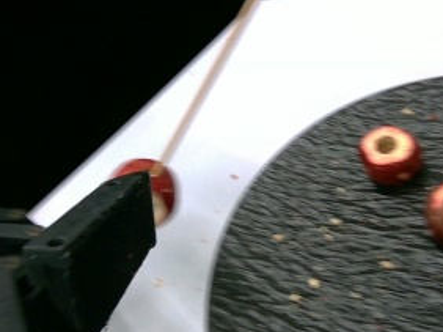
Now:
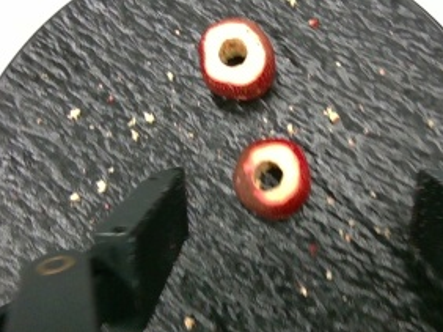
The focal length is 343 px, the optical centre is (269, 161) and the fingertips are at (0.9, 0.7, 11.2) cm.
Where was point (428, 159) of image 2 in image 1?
out of view
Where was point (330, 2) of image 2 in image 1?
[439, 101]
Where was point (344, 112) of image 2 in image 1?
out of view
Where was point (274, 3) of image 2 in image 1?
[396, 119]
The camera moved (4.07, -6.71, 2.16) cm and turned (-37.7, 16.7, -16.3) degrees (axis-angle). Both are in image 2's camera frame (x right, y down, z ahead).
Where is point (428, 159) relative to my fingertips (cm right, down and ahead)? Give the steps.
Same point in image 1: out of view, so can't triangulate
Estimated depth ≈ 12.6 cm
Right of the camera = (x − centre x) × depth / focal length = (428 − 269) × 12.6 / 343 = 5.8 cm
Down from the camera = (y − centre y) × depth / focal length = (159 − 161) × 12.6 / 343 = -0.1 cm
Offset = (right, down, depth) − fingertips = (5.8, -0.1, 12.6) − (0.9, 0.7, 11.2) = (4.9, -0.8, 1.4) cm
Would closing now pinch that exact spot? maybe
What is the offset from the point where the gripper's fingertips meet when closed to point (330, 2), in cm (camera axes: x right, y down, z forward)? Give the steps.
Same point in image 1: (439, 101)
Lens distortion: small
With the camera's turn undone = (439, 101) rotated by (37.7, -16.7, 16.3) degrees = (411, -121)
Shift in y = -121 − 2 = -123 px
Pixels from centre = -121 − 161 = -282 px
Depth = (focal length × move down − pixels from centre × move ahead) / shift = (343 × (-6.71) − (-282) × 2.16) / (-123) = (-2301.53 − (-609.12)) / (-123) = -1692.41 / (-123) = 13.8 cm
Right of the camera = (x − centre x) × depth / focal length = (330 − 269) × 13.8 / 343 = 2.5 cm
Down from the camera = (y − centre y) × depth / focal length = (2 − 161) × 13.8 / 343 = -6.4 cm
Offset = (right, down, depth) − fingertips = (2.5, -6.4, 13.8) − (0.9, 0.7, 11.2) = (1.6, -7.1, 2.6) cm
Would closing now pinch that exact spot? no
